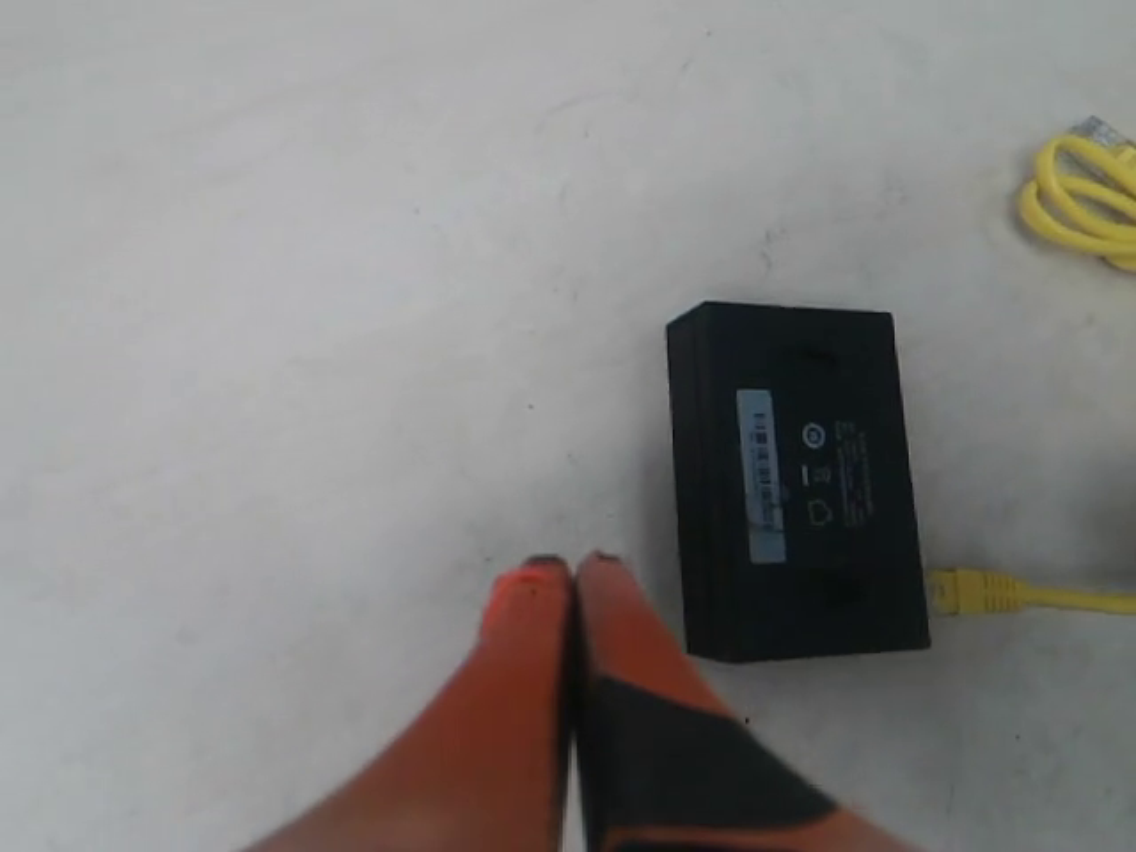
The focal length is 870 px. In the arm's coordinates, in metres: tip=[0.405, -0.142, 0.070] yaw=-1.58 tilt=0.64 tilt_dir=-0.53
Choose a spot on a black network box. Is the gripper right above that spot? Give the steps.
Black network box: pixel (799, 536)
Spot straight below the gripper: (443, 592)
Gap right in the image ~ 0.076 m
Gap up in the image ~ 0.012 m
Image right, in the arm's axes = (cos(yaw), sin(yaw)) = (cos(-1.58), sin(-1.58)) = (-0.009, -1.000)
Image up, in the arm's axes = (-sin(yaw), cos(yaw)) = (1.000, -0.009)
Move = gap right * image right + gap up * image up = 0.076 * (-0.009, -1.000) + 0.012 * (1.000, -0.009) = (0.011, -0.076) m
Goal = tip + move = (0.405, -0.142) + (0.011, -0.076) = (0.416, -0.218) m
Length of the move = sqrt(0.011**2 + (-0.076)**2) = 0.077 m
Lined up (within 0.02 m)? 0.077 >= 0.02, so no
